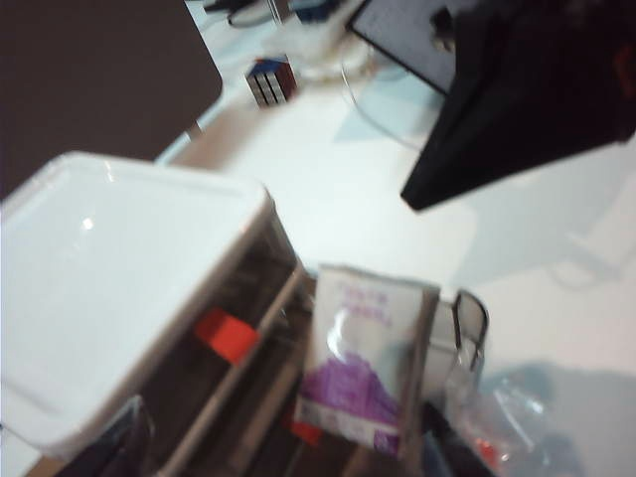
far object the surface at x=581, y=32 vs the surface at x=394, y=205 ... The surface at x=394, y=205.
the surface at x=13, y=25 or the surface at x=8, y=250 in front ... The surface at x=8, y=250.
the surface at x=177, y=177 or the surface at x=163, y=329 in front ... The surface at x=163, y=329.
range to the surface at x=284, y=276 ... 0.227m.
Euclidean distance the surface at x=394, y=205 to the surface at x=8, y=250 ... 0.387m.
